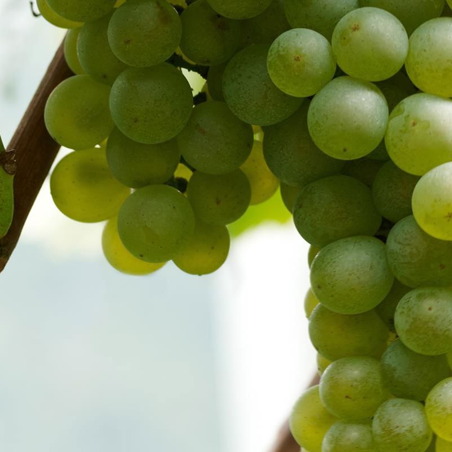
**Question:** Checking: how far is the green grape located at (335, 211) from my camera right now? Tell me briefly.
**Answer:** About 25 centimeters from the camera.

